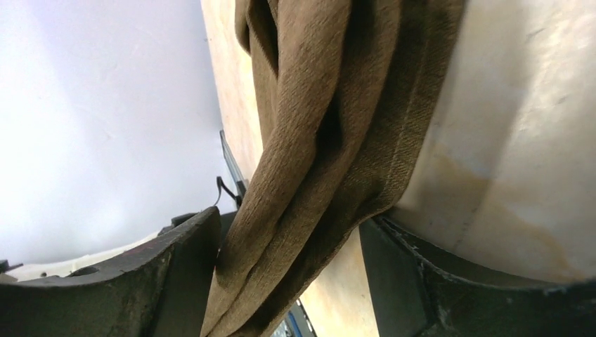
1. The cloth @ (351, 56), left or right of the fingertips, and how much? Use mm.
Right 20 mm.
